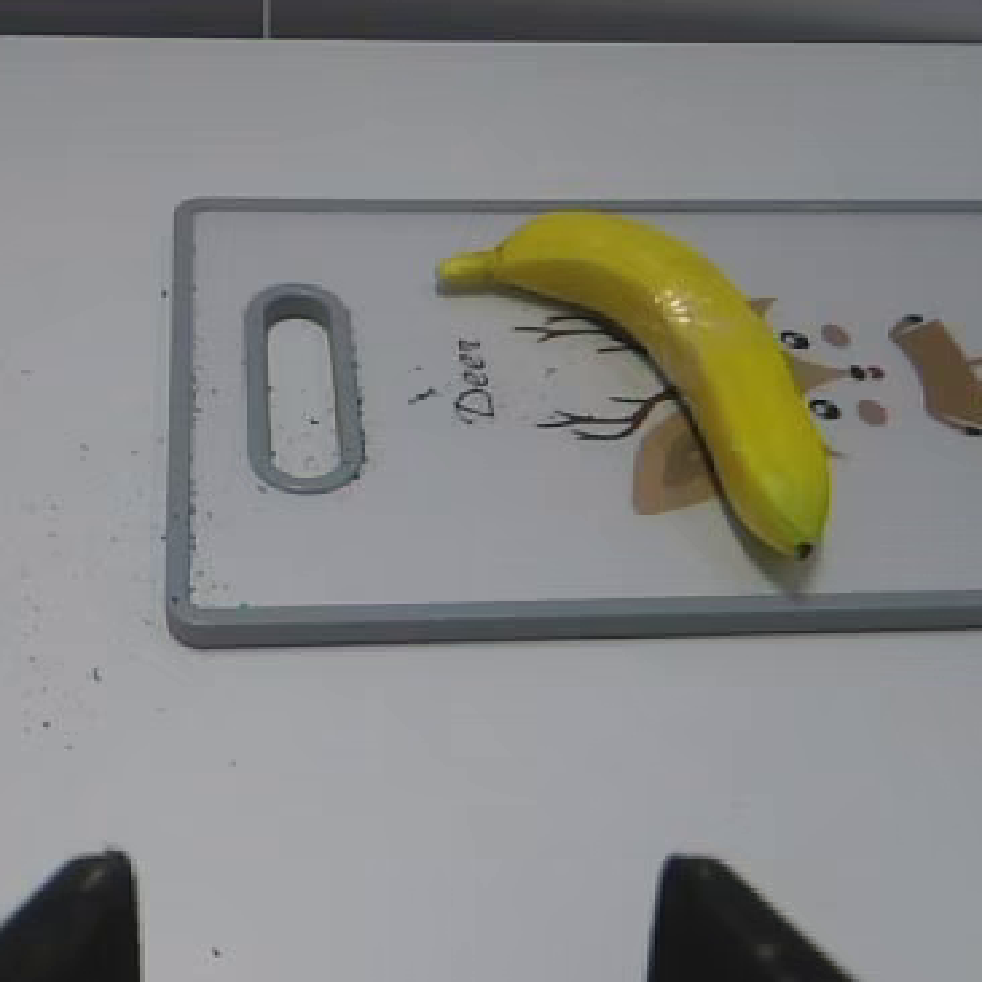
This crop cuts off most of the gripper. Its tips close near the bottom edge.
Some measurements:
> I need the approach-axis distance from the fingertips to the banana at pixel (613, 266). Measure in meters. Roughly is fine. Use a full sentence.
The fingertips would draw even with the banana at pixel (613, 266) after a forward move of 0.40 m.
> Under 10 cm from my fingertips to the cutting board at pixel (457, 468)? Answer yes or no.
no
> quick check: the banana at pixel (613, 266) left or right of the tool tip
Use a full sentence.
The banana at pixel (613, 266) is positioned to the gripper's right.
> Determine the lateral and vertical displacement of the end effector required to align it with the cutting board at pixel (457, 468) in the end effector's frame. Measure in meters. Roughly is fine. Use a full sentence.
The sideways and vertical offset from the gripper's axis to the cutting board at pixel (457, 468) is 0.03 m right and 0.04 m down.
